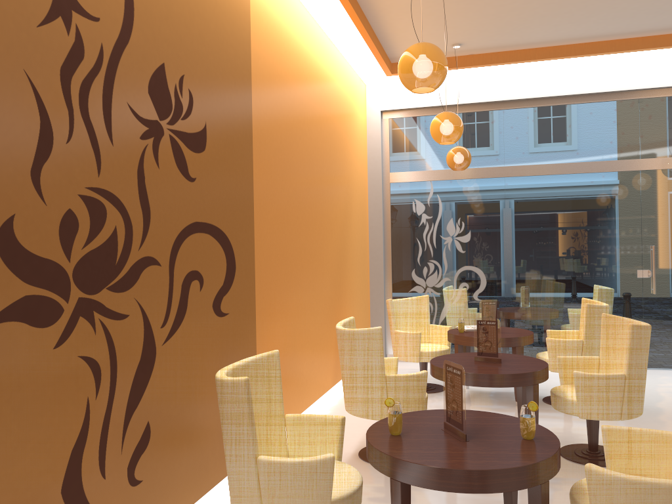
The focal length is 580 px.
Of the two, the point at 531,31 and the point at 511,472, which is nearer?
the point at 511,472

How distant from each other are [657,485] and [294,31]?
14.7 ft

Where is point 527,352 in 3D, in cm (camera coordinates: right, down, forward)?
(252, 133, 767)

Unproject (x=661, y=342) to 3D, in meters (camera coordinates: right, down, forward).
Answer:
(4.06, 1.13, 7.25)

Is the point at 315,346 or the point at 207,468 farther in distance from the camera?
the point at 315,346

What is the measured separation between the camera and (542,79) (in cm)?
752

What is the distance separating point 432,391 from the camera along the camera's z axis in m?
6.32

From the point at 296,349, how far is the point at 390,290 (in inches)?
128

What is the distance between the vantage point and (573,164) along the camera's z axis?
7.51 m

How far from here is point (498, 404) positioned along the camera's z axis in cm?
577

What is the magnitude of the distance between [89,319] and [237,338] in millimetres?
1525

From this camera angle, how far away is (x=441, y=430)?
277 cm

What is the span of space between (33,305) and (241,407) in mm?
910

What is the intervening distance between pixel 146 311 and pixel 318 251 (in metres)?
2.99

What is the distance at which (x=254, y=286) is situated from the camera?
4.26m

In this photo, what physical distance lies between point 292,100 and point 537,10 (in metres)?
2.88

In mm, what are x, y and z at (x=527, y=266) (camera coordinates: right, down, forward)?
(2527, 194, 7662)

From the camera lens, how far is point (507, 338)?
18.6ft

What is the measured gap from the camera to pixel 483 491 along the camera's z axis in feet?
7.42

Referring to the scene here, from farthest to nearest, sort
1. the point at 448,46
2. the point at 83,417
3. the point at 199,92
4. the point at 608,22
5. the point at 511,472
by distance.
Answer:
the point at 448,46 → the point at 608,22 → the point at 199,92 → the point at 83,417 → the point at 511,472

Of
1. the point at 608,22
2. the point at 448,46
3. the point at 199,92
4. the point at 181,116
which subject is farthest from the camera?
the point at 448,46

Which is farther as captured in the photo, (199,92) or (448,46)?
(448,46)

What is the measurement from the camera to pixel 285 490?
2.43 metres
